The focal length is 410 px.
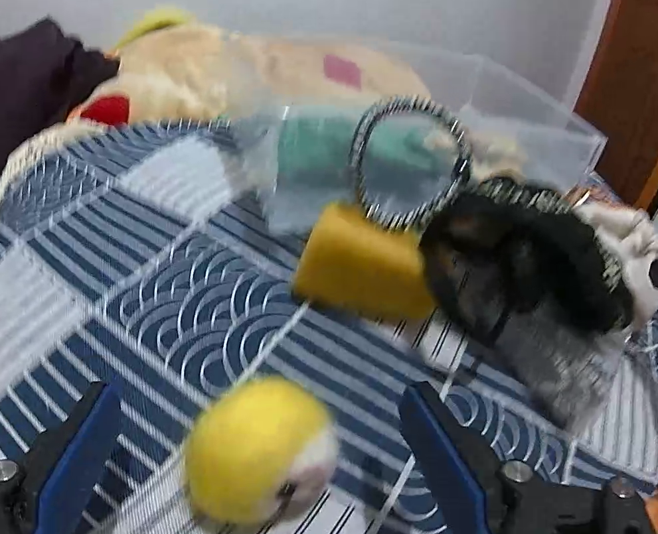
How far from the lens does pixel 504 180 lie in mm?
164

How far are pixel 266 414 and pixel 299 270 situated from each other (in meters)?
0.09

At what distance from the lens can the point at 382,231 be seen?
0.18 meters

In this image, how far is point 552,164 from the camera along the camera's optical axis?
25.3 centimetres

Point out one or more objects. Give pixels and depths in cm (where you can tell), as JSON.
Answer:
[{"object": "bed", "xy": [102, 315], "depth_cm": 16.1}, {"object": "clear box", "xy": [527, 109]}, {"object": "ball", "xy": [258, 451], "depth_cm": 9.6}, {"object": "yellow sponge", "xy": [361, 268], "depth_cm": 17.6}]

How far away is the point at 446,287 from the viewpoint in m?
0.17

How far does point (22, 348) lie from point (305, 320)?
13.0cm

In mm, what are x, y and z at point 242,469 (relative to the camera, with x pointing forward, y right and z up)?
(94, -21, -52)

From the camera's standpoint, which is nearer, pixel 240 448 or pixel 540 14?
pixel 240 448

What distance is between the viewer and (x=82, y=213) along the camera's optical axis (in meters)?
0.20

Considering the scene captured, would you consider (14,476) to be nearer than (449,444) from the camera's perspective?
Yes

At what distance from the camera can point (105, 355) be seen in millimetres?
148

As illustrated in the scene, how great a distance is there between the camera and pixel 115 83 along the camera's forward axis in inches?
21.74

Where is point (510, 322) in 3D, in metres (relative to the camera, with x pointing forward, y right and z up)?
(0.174, 0.085, -0.024)

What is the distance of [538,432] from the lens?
0.525 feet

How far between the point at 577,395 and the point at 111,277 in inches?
8.98

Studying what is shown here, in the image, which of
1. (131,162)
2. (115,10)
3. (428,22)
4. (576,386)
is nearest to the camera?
(576,386)

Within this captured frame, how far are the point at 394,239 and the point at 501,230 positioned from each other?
1.85 inches
